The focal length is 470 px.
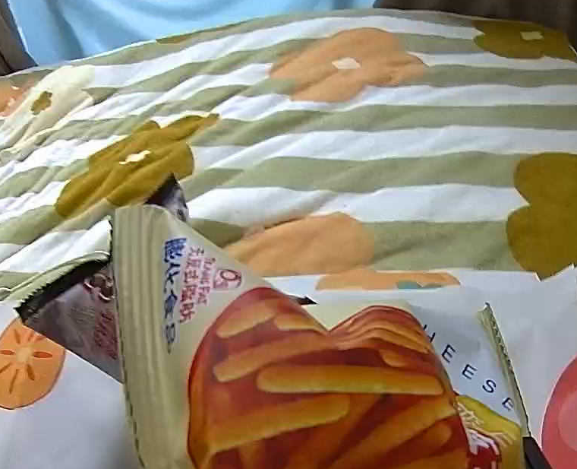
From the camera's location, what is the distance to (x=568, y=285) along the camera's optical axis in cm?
21.1

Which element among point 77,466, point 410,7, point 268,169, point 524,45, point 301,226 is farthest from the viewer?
point 410,7

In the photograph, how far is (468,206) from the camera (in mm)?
521

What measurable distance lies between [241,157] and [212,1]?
0.81 metres

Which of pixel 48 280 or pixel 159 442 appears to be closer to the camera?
pixel 159 442

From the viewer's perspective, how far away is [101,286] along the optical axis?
0.20 meters

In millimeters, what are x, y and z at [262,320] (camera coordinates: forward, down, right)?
(87, 16, -5)

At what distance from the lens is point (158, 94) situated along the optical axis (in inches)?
33.98

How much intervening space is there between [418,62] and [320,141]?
281mm

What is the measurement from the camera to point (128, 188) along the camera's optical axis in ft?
2.16

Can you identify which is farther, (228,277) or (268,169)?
(268,169)

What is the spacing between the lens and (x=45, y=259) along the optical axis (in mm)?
610

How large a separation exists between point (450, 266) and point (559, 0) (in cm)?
87.1

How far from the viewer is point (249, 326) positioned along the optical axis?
0.285 feet

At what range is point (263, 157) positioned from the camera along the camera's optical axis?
2.135ft

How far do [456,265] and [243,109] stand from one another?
0.45 metres

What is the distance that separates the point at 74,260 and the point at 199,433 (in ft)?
1.90

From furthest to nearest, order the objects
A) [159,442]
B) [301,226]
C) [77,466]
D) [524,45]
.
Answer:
[524,45], [301,226], [77,466], [159,442]

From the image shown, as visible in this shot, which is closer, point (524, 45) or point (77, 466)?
point (77, 466)

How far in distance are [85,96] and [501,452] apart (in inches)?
40.79

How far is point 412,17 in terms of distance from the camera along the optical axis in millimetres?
915

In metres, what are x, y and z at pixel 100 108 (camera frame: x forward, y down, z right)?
(0.882, -0.268, -0.388)

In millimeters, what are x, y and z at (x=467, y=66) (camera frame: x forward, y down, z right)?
(752, -310, 298)
